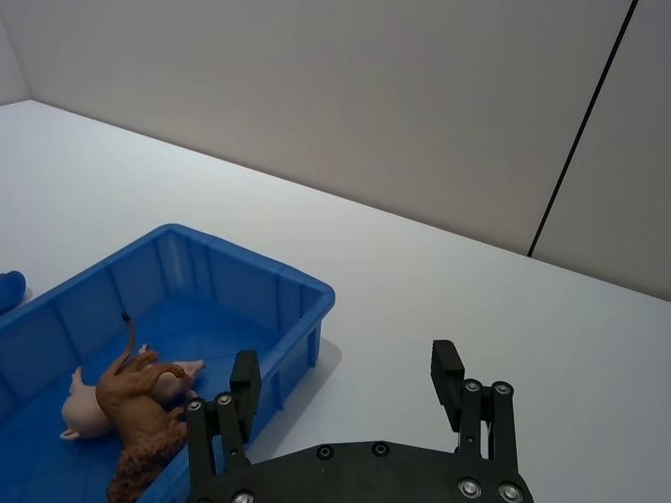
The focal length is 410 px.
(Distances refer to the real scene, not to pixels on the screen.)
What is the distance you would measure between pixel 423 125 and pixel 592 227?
0.21 meters

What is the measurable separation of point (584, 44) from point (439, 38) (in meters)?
0.13

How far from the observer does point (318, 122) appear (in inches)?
21.25

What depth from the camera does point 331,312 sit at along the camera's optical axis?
15.44 inches

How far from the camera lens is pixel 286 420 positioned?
0.30m

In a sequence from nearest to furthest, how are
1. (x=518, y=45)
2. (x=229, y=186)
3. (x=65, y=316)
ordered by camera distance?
(x=65, y=316), (x=518, y=45), (x=229, y=186)

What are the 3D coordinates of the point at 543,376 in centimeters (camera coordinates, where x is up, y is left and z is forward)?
(-10.5, -17.6, 34.4)

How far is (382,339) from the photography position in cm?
37.0

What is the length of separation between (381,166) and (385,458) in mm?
453

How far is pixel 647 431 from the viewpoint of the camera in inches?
12.11

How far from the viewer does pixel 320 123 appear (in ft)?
1.77

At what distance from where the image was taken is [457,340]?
37.3 cm

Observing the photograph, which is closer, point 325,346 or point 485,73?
point 325,346

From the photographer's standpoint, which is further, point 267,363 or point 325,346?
point 325,346

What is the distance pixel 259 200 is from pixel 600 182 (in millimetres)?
395

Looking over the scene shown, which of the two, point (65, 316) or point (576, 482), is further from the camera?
point (65, 316)

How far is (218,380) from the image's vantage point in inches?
12.65

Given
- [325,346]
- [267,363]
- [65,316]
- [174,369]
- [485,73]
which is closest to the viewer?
[267,363]

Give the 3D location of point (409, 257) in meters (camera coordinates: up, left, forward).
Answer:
(-0.006, -0.087, 0.470)

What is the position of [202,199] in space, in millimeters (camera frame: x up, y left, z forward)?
(70, 173, 550)

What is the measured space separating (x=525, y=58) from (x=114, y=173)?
0.55 m

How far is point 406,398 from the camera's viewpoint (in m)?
0.32

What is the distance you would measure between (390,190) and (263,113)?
0.21m
